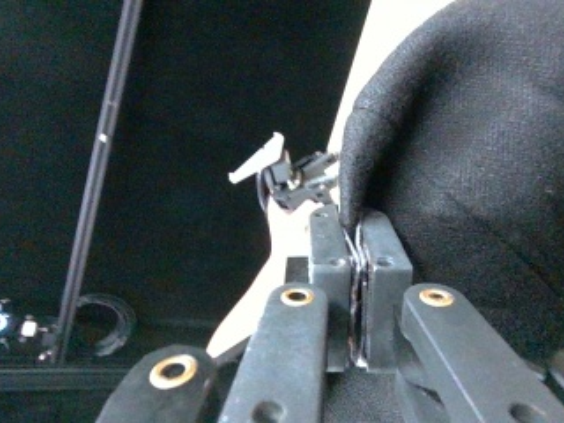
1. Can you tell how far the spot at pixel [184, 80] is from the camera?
Approx. 1.18 metres.
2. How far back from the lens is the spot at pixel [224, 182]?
Approx. 1.32 metres.
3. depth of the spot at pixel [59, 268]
Approx. 1.25 metres.
